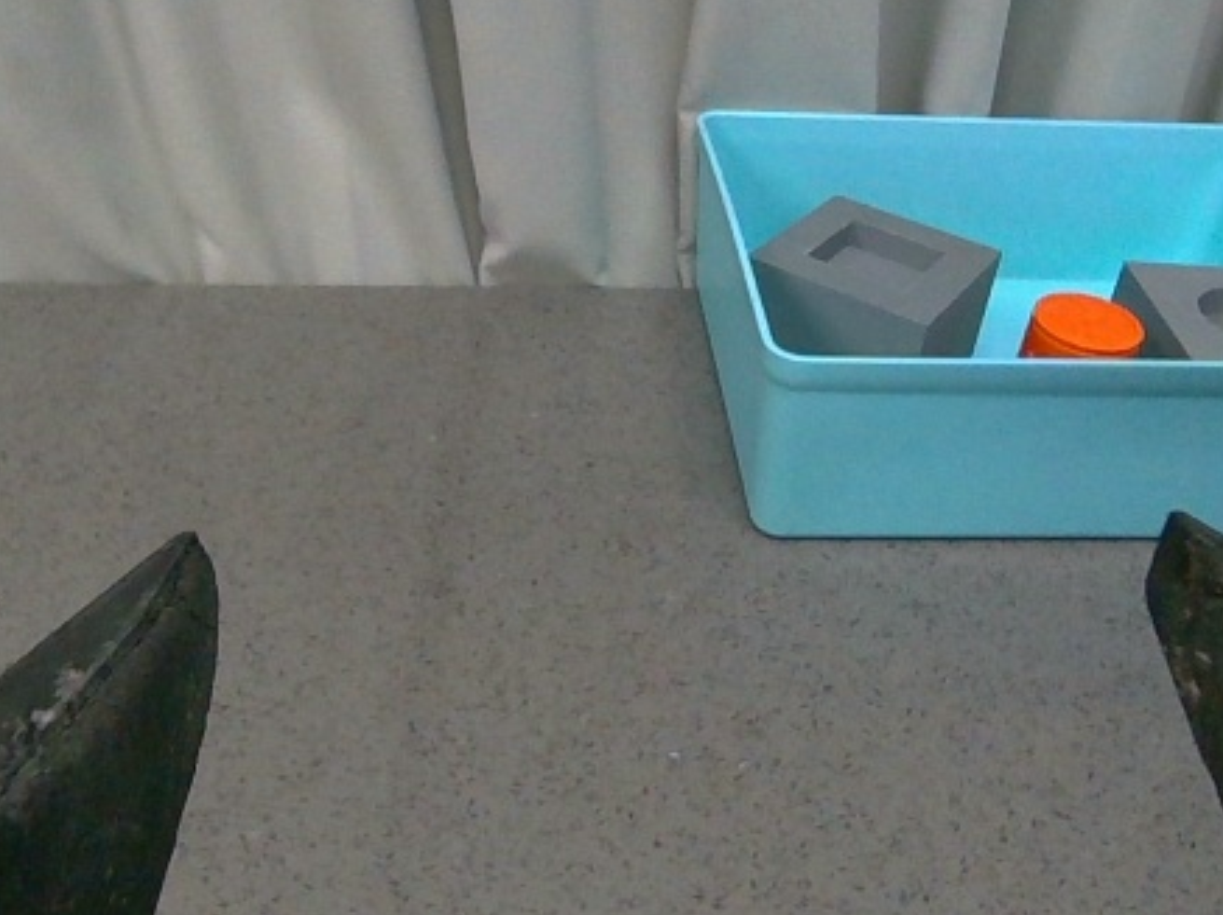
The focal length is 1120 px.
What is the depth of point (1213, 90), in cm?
65.8
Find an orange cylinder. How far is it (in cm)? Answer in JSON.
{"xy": [1073, 323], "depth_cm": 50.2}
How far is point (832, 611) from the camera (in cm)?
45.0
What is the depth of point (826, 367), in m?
0.419
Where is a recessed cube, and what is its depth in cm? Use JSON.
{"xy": [1202, 311], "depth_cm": 51.2}
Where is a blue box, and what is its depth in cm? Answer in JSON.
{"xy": [992, 443], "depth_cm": 44.6}
